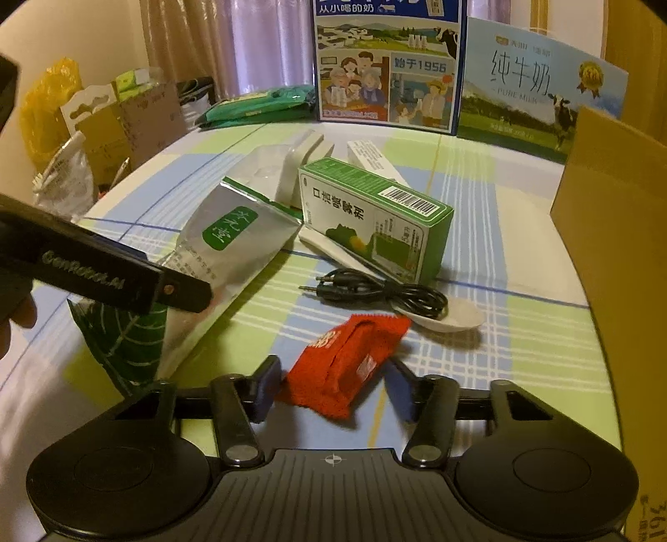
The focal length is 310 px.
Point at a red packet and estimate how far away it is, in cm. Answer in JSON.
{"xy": [346, 362], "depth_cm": 14.1}
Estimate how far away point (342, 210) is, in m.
0.211
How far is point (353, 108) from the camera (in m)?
0.433
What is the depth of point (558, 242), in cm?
24.0
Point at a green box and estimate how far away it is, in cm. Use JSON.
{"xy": [375, 217], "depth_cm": 19.2}
